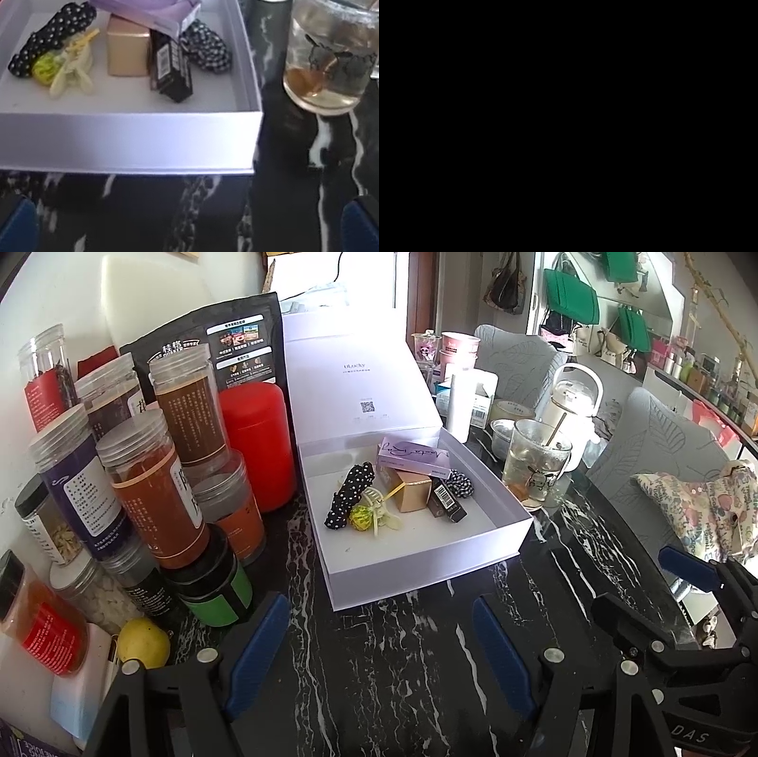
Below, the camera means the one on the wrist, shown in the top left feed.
the white box located at 103,140 vs the black dotted fabric scrunchie located at 210,50 nearer:
The white box
lens-to-flat lilac carton located at 145,5 distance:
14 in
